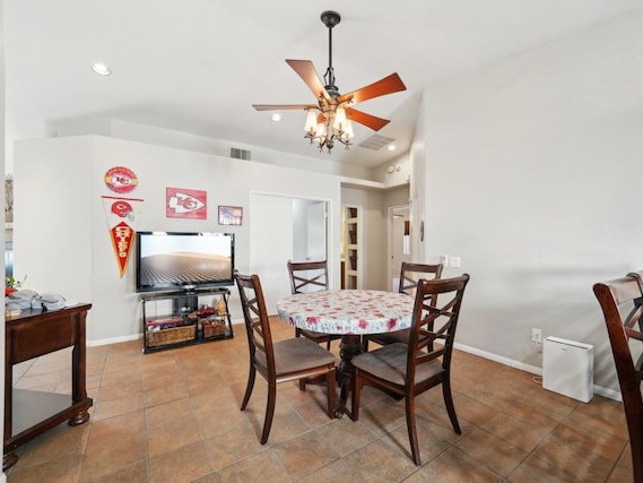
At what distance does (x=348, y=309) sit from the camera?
6.35 feet

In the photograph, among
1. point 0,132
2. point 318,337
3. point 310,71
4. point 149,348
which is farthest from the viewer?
point 149,348

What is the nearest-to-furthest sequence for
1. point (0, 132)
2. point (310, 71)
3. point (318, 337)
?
point (0, 132)
point (310, 71)
point (318, 337)

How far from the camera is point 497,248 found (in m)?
2.86

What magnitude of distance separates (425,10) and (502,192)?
68.0 inches

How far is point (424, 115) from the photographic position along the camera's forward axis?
11.7ft

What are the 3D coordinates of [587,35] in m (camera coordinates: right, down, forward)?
(2.13, -1.65, 2.29)

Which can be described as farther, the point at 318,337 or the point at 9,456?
the point at 318,337

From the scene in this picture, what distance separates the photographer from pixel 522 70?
104 inches

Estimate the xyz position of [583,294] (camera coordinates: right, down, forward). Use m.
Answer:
(2.14, 0.43, 2.33)

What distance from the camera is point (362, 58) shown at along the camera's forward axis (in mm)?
3016

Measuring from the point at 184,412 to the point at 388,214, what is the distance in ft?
17.6

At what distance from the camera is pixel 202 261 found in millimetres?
3923

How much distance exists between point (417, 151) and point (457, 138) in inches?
39.8

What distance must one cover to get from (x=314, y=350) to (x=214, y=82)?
312cm

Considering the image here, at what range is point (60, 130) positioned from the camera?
4085 millimetres

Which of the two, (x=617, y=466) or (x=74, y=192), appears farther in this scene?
(x=74, y=192)

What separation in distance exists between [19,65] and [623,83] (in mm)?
5348

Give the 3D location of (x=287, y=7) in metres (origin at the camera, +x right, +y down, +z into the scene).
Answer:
(-0.27, -1.89, 2.40)

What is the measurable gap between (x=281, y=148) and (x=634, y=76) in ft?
14.1

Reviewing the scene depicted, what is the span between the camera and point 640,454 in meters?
0.88

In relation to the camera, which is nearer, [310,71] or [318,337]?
[310,71]

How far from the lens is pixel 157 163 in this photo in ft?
12.5
